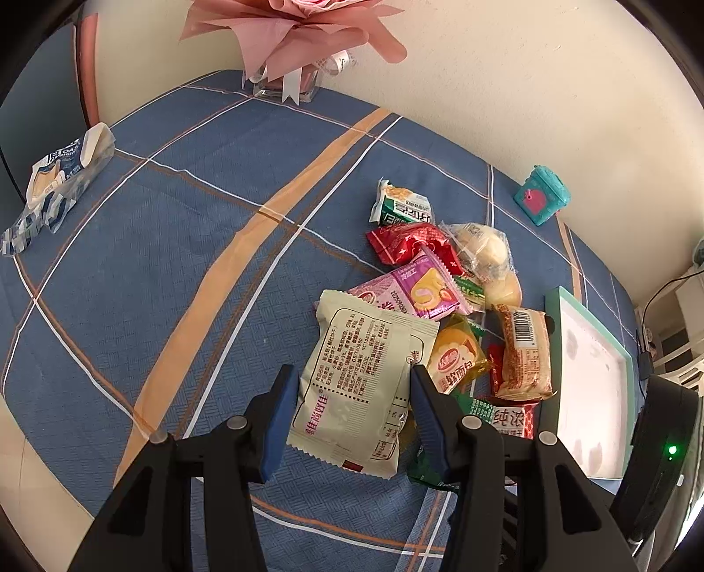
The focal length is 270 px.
[INFO] the spot at pixel (370, 413) camera range: 109 millimeters
[INFO] distance from camera to the spot at pixel (425, 203): 267 millimeters
[INFO] measured depth of the spot at pixel (432, 98): 401 millimeters
[INFO] the spot at pixel (391, 515) z-depth: 151 millimeters
